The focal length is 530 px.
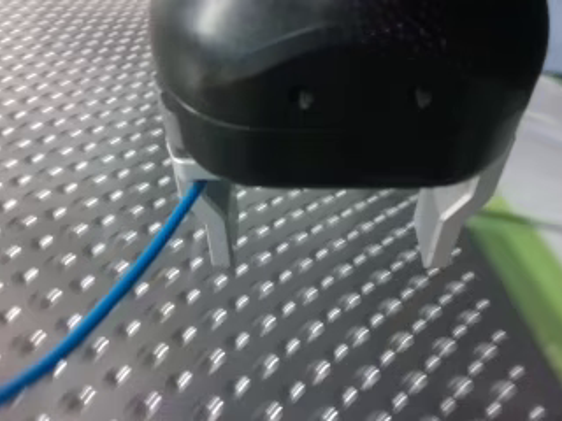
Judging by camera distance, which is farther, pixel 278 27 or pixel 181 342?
pixel 181 342

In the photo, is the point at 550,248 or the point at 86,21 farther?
the point at 86,21

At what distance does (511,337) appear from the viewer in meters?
0.243

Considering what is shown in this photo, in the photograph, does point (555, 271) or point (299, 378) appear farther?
point (555, 271)

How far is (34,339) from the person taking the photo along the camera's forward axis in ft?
0.584

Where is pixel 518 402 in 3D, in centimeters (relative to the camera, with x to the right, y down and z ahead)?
(9.6, 7.7, 21.1)

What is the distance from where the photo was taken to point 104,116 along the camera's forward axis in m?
0.313

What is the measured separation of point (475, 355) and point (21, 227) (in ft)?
0.647

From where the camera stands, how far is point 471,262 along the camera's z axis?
11.26 inches

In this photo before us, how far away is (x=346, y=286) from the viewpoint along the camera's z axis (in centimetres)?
24.2

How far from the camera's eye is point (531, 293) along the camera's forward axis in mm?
277

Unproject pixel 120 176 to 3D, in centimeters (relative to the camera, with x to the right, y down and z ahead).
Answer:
(-8.0, -1.7, 27.0)

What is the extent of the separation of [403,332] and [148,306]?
0.350 ft

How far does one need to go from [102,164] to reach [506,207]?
0.254m

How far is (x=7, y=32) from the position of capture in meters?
0.379

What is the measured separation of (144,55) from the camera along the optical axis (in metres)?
0.410

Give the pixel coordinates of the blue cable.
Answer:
[113, 304]

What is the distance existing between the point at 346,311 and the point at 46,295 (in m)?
0.119
